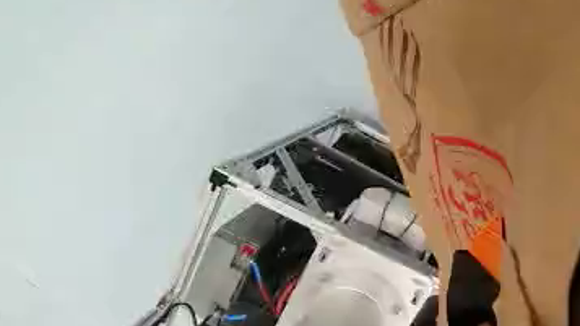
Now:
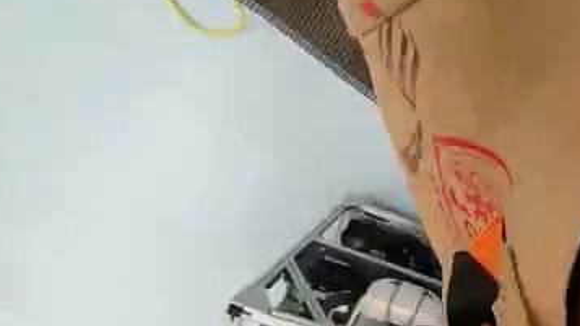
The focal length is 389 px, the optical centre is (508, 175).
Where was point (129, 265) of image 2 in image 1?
[87, 155]
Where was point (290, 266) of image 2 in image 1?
[280, 153]
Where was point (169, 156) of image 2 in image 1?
[149, 39]
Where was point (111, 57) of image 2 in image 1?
out of view
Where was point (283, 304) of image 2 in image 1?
[272, 185]
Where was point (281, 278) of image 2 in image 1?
[271, 162]
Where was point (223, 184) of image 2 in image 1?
[206, 79]
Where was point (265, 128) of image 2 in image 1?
[262, 23]
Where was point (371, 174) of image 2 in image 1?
[371, 91]
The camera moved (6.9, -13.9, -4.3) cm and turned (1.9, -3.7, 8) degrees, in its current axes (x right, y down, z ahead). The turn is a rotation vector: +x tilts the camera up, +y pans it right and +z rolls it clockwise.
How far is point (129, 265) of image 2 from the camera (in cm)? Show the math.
In image 1: (87, 155)
Lens distortion: too large to triangulate
Depth ~ 120.5 cm
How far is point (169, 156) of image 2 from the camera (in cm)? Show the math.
In image 1: (149, 39)
Lens distortion: too large to triangulate
Depth ~ 111.4 cm
